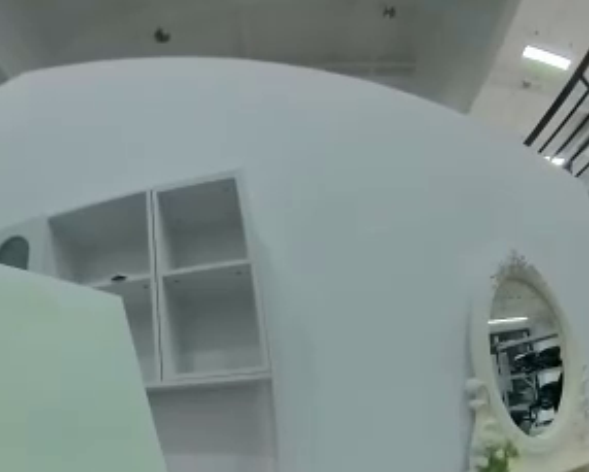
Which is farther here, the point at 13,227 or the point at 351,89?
the point at 351,89

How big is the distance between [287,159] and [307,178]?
125 mm

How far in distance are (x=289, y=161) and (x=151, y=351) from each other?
952 mm

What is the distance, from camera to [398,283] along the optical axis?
1179 millimetres

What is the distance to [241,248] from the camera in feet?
3.780

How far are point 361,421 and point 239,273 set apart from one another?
60.1 centimetres

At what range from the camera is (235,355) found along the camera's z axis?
93.8cm

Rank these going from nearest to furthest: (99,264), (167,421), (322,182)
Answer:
1. (167,421)
2. (99,264)
3. (322,182)

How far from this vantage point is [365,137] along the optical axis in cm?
154.1

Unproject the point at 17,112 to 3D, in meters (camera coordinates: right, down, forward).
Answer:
(-1.656, -0.982, 1.560)

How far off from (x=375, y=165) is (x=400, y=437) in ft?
3.430

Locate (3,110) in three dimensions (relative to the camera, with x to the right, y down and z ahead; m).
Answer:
(-1.830, -1.067, 1.585)

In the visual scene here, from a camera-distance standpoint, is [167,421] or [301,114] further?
[301,114]

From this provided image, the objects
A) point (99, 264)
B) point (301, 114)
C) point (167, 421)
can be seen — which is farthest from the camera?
point (301, 114)

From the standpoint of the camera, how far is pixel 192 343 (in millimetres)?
933

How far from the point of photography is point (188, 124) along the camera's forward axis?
58.25 inches

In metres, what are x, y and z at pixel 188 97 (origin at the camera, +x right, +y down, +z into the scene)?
(-0.488, -0.735, 1.591)

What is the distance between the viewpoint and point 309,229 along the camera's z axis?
123.7cm

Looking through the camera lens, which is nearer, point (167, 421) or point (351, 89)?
point (167, 421)

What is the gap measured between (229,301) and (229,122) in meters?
0.892

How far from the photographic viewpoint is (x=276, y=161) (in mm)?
1395

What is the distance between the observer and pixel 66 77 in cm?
173.8

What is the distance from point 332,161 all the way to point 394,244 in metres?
0.426
